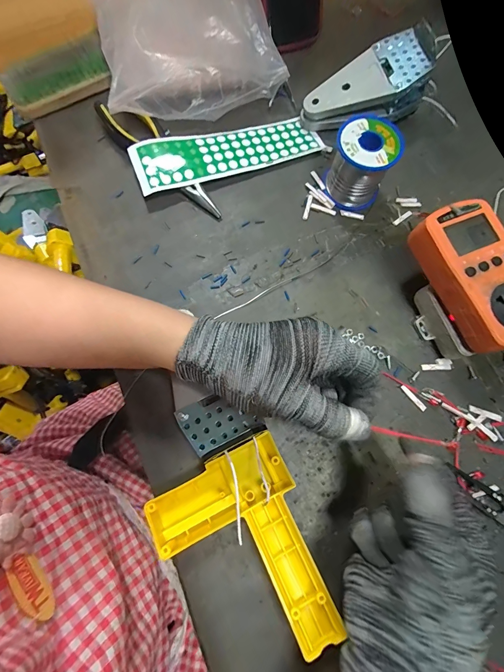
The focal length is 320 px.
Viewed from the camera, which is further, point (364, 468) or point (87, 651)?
point (364, 468)

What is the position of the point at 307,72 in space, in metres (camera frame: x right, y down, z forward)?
(0.079, -0.373, 0.448)

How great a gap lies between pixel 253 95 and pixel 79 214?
254mm

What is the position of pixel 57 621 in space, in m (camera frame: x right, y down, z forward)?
(-0.112, 0.164, 0.181)

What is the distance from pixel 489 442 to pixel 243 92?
1.533ft

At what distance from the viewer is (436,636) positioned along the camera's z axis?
0.160m

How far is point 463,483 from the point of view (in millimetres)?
283

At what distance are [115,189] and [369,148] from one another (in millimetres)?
276

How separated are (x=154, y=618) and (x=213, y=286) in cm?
28.3

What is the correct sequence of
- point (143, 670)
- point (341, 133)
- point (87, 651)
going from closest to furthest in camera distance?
1. point (87, 651)
2. point (143, 670)
3. point (341, 133)

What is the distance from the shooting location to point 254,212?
359 mm

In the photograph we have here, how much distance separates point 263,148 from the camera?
37.8cm

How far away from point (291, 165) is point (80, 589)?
1.414 feet

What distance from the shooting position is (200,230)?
351 millimetres

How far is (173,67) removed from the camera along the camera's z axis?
326mm

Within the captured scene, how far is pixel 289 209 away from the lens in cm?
36.1

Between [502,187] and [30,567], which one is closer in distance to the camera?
[30,567]

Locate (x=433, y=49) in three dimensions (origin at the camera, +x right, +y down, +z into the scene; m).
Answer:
(0.194, -0.306, 0.338)

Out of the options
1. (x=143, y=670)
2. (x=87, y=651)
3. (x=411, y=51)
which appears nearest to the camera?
(x=87, y=651)

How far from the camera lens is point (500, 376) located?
0.317 meters

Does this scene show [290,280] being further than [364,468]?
Yes

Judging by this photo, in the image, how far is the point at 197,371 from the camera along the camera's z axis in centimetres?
20.5

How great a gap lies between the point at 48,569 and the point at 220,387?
0.490 feet
